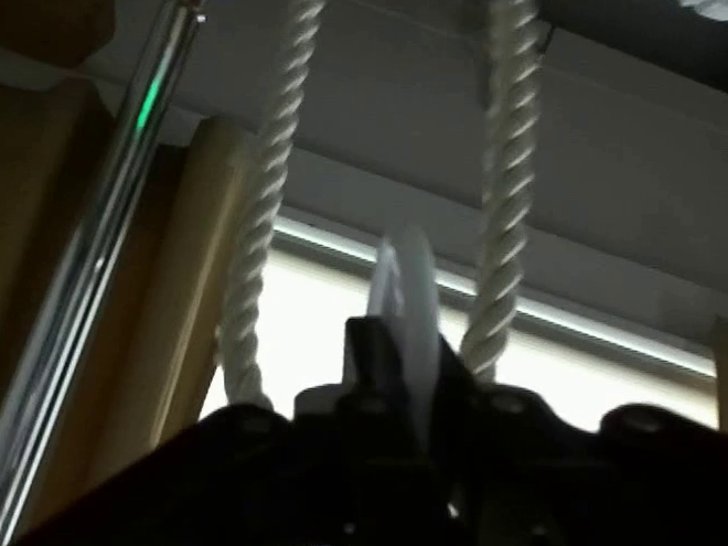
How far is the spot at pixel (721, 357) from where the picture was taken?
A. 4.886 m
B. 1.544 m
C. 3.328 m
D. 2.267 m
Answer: B.
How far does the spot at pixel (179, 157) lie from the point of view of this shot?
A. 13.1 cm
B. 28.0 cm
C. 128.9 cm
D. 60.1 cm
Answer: C.
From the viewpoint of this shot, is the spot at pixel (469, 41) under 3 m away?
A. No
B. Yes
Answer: B.
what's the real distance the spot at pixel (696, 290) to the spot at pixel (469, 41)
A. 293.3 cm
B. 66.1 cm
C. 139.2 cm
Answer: B.
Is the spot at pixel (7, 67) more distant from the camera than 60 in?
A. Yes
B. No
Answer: B.
